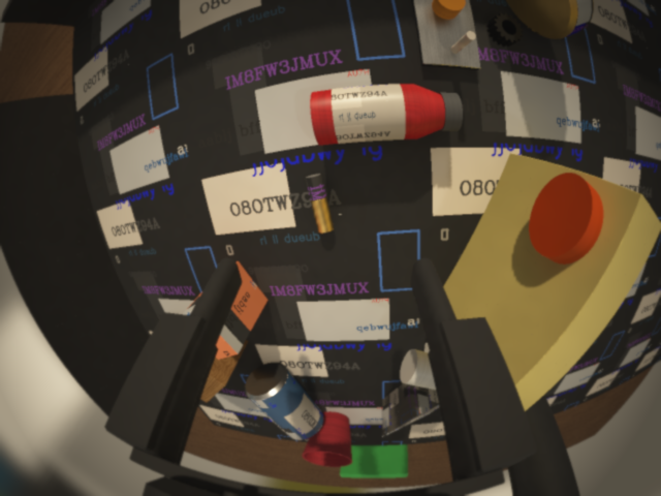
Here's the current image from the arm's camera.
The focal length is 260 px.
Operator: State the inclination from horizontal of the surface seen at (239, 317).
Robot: 90 degrees.
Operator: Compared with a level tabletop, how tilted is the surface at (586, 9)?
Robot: 43 degrees.
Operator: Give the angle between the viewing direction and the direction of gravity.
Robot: 26 degrees.
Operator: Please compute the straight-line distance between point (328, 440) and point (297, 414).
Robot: 7.8 cm.
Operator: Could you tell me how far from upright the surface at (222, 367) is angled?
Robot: 0 degrees.
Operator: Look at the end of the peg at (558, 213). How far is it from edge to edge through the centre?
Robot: 5.1 cm.
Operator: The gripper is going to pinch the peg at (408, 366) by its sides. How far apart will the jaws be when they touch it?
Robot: 2.4 cm.
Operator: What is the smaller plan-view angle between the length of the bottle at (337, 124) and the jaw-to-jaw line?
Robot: 5 degrees.
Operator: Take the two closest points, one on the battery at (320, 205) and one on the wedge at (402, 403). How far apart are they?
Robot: 23.5 cm.
